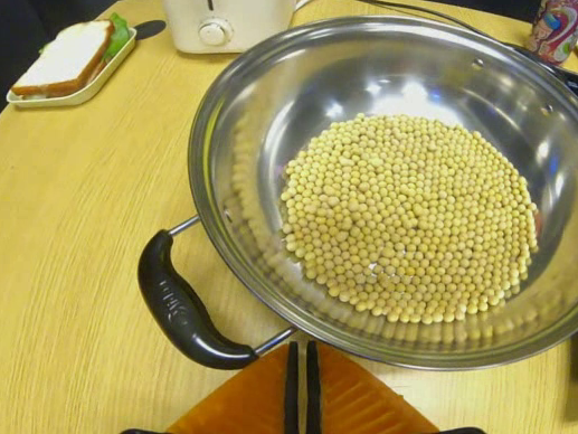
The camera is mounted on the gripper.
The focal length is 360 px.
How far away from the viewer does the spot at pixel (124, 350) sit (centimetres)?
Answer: 18.3 centimeters
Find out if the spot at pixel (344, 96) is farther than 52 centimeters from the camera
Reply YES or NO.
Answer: NO
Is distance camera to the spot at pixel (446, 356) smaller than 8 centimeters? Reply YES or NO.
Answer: NO
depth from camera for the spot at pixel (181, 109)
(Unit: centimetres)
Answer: 29.3 centimeters
